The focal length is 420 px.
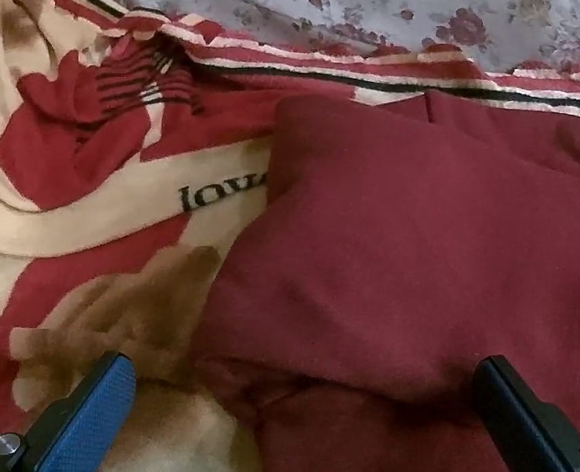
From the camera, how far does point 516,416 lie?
0.079 m

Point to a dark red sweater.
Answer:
(479,278)

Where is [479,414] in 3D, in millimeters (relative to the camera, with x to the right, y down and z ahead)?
(52, 49, 99)

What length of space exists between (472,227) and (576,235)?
1.94 inches

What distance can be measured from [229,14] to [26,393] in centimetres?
26.7

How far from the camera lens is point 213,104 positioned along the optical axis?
0.838 feet

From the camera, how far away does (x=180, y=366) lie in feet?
0.430

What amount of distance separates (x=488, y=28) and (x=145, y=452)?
0.289 metres

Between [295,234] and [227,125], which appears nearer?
[295,234]

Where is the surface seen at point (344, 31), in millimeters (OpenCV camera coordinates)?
(35, -136, 252)

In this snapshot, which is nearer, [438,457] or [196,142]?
[438,457]

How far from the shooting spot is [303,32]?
26.0 cm

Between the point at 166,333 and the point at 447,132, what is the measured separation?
144 millimetres

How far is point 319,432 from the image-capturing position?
10.6 centimetres

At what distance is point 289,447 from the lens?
105mm

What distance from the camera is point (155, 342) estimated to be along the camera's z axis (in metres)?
0.146

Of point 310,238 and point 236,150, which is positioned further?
point 236,150

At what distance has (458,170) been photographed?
0.507ft
